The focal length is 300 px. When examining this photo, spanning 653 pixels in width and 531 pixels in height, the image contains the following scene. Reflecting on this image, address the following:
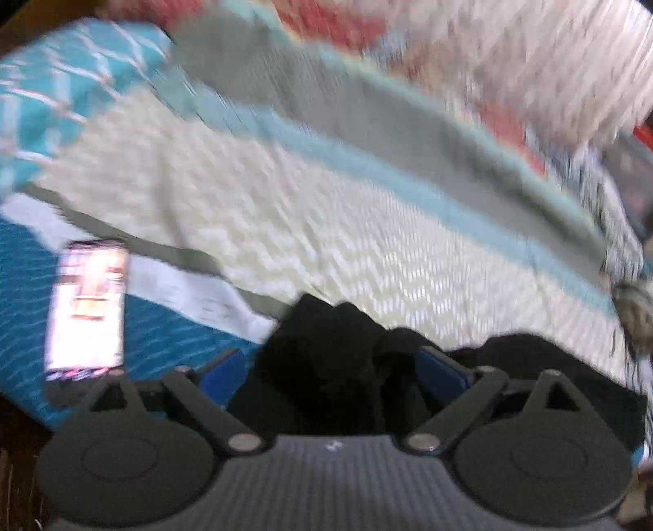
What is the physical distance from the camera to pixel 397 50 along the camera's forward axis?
2.478 ft

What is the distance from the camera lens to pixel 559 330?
43.7 centimetres

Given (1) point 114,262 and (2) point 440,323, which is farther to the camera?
(2) point 440,323

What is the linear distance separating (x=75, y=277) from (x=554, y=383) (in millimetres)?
330

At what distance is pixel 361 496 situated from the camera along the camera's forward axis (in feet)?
0.150

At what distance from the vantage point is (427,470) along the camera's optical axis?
0.051 metres

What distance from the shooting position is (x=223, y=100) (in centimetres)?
45.4

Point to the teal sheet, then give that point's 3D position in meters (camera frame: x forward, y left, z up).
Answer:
[163,339], at (0.209, 0.132, -0.045)

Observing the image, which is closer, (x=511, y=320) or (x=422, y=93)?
(x=511, y=320)

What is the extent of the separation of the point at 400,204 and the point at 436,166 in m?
0.209

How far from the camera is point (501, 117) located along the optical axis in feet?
2.945

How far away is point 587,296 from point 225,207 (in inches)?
32.72

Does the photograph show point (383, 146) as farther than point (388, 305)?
Yes

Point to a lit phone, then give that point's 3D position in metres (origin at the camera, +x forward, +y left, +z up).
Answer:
(88, 304), at (0.196, 0.208, -0.019)

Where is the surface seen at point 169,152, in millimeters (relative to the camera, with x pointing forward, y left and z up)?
(344, 223, 176)

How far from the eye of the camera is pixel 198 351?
0.699ft

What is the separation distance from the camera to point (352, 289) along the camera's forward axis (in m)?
0.313

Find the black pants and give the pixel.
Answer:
(327, 368)

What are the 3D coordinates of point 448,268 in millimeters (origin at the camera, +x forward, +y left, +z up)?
(413, -164, 18)

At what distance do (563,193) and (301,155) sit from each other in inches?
32.16

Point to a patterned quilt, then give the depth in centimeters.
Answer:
(286, 196), 36.4 centimeters
